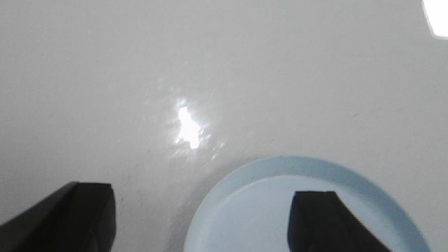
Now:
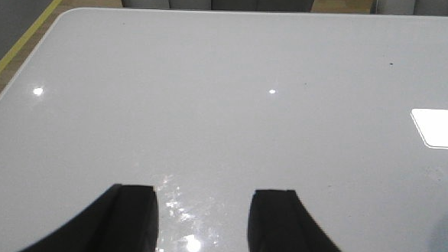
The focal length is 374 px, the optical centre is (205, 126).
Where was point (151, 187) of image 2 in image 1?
on the gripper
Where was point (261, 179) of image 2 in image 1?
[274, 107]
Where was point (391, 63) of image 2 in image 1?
out of view
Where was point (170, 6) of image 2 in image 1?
out of view
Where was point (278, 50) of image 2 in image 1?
out of view
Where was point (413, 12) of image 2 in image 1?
out of view
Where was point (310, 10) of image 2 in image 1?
out of view
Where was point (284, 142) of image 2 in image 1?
[303, 55]
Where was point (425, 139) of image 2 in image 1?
out of view
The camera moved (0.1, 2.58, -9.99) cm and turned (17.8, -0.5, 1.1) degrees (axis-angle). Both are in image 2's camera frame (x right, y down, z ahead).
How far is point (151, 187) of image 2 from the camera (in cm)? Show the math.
In image 1: it moves with the camera, so can't triangulate
Estimated depth: about 11.4 cm
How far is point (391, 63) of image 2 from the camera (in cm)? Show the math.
In image 1: out of view, so can't triangulate
Estimated depth: about 63.4 cm
